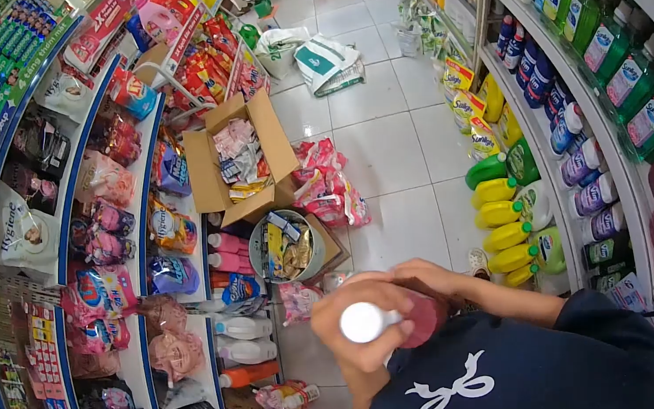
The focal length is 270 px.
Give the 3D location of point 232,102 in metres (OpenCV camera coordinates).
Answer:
(-0.448, -0.474, 1.163)

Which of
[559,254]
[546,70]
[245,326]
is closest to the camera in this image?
[546,70]

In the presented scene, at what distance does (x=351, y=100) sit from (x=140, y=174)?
1316 mm

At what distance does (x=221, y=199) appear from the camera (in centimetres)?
105.8

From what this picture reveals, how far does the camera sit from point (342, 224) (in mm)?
1399

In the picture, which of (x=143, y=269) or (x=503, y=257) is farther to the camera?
(x=503, y=257)

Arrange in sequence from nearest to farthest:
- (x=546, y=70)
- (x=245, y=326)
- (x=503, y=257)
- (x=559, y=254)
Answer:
(x=546, y=70)
(x=559, y=254)
(x=503, y=257)
(x=245, y=326)

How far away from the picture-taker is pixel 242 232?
1.224m

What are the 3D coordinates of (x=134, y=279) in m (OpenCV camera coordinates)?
(-0.669, 0.256, 0.741)

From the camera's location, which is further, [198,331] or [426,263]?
[198,331]

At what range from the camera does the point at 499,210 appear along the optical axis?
99.7cm

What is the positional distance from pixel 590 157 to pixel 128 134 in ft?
5.332

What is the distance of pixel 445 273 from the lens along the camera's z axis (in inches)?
13.82

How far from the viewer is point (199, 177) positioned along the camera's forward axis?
1040 mm

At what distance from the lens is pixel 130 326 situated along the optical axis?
68.2 cm

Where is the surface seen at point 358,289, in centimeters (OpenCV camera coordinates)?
(2.3, 6.3, 19.6)

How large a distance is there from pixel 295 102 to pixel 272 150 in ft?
3.071

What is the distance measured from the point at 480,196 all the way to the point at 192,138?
1383 millimetres

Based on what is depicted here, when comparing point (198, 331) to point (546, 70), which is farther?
point (198, 331)

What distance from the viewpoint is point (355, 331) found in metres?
0.192

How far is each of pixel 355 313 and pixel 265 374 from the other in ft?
4.218

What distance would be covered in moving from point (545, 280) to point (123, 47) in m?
2.934

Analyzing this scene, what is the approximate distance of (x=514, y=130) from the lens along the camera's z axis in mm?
1065
